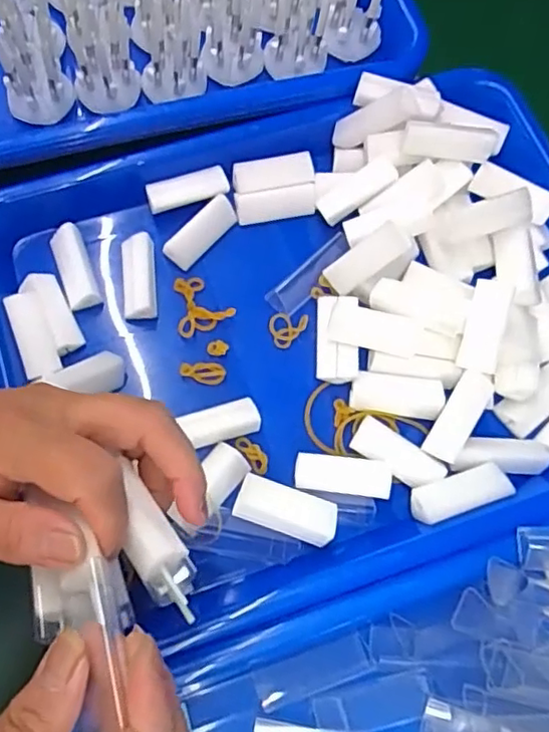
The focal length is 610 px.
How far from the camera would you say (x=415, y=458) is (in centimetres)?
32.1

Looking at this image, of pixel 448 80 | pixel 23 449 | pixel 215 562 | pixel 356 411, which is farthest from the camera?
pixel 448 80

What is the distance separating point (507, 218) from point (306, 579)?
213mm

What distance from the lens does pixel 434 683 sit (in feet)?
0.941

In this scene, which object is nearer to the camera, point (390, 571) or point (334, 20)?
point (390, 571)

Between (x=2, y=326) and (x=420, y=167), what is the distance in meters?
0.243

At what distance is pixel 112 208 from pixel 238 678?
0.254 m

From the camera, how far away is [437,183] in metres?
0.346

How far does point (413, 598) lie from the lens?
0.297m

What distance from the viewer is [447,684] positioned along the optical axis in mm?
287

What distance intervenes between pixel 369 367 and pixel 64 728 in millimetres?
218

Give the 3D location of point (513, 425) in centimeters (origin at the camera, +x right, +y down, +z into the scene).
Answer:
(12.1, 2.9, 33.6)

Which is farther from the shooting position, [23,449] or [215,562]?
[215,562]

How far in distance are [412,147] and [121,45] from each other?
0.577 ft

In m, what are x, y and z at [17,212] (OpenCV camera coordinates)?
(-0.143, -0.086, 0.320)

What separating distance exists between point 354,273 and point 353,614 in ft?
0.560

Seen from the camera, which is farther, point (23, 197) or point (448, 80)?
point (448, 80)

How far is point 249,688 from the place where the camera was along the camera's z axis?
29.0 cm

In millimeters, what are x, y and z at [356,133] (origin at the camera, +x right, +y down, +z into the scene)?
(45, -133, 349)

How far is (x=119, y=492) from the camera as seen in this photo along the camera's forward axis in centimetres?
20.3

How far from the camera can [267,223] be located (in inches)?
14.14

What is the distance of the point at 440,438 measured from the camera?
0.323 meters

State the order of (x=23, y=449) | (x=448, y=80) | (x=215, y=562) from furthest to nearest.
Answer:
(x=448, y=80), (x=215, y=562), (x=23, y=449)
